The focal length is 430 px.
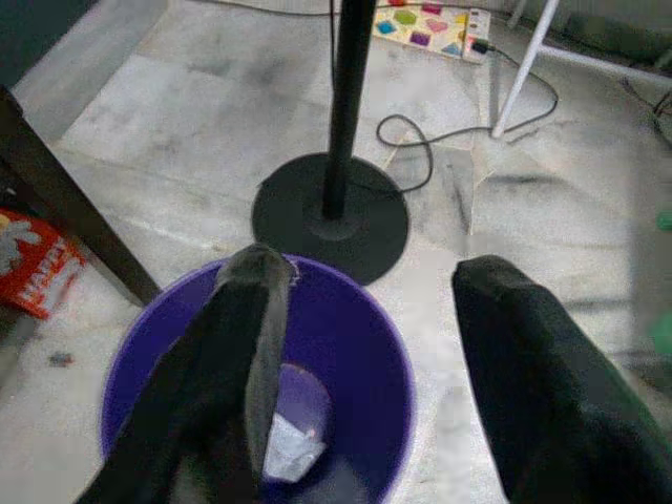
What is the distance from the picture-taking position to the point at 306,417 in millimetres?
632

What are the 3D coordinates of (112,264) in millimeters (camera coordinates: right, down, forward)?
(-288, 19, 557)

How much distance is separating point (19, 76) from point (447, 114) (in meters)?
0.895

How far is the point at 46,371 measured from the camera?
65.0 centimetres

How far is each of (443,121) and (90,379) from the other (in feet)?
2.680

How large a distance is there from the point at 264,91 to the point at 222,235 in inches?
13.86

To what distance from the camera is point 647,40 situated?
101.5cm

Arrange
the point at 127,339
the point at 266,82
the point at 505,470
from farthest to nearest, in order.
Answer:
the point at 266,82 > the point at 127,339 > the point at 505,470

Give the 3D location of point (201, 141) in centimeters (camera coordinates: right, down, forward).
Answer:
(-26.6, -21.6, 85.3)

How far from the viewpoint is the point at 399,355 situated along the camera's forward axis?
39.6 cm

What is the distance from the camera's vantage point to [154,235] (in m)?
0.756

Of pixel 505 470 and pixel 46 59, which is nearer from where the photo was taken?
pixel 505 470

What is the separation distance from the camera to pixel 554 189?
34.19 inches

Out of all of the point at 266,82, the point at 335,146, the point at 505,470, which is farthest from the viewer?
the point at 266,82

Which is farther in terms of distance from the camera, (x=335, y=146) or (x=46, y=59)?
(x=46, y=59)

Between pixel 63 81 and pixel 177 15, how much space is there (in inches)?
11.85

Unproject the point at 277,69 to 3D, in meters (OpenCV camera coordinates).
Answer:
(-0.126, -0.401, 0.951)

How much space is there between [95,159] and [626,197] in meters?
1.064

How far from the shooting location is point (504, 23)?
1.073 meters

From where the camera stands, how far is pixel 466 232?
0.809 m

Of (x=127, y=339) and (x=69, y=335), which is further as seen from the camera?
(x=69, y=335)

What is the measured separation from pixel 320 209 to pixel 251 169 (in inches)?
6.59

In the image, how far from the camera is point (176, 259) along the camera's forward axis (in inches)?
29.24
